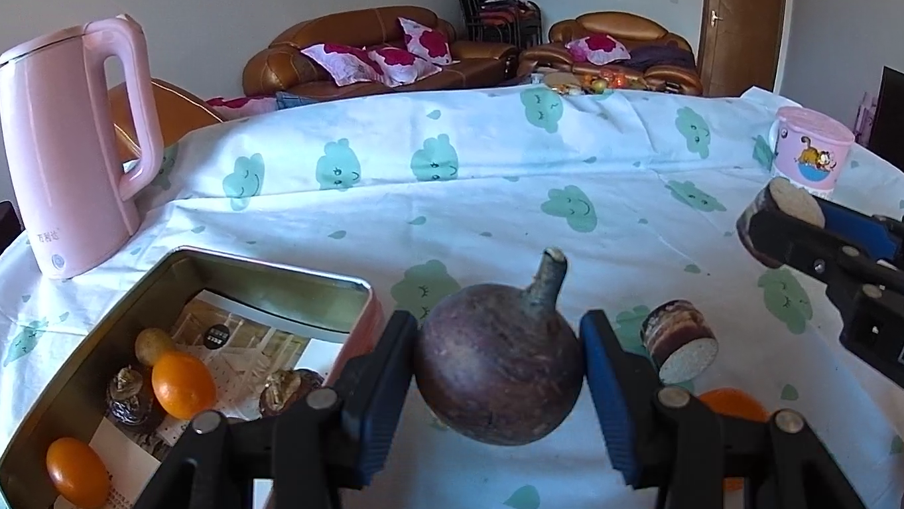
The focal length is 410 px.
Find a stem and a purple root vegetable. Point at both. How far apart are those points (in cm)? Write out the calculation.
Stem: pixel (544, 289), depth ≈ 10.5 cm
Purple root vegetable: pixel (496, 358), depth ≈ 9.5 cm
Offset across the image ≈ 2.0 cm
Depth offset = 10.5 - 9.5 = 1.0 cm
Total distance = √(offset across the image² + depth offset²) = √(2.0² + 1.0²) = 2.2 cm
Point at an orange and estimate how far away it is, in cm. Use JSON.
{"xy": [183, 384], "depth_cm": 13.5}
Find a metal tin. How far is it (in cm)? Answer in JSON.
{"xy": [330, 300], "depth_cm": 19.2}
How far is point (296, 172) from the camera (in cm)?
34.9
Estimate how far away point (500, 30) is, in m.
3.648
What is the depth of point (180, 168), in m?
0.325
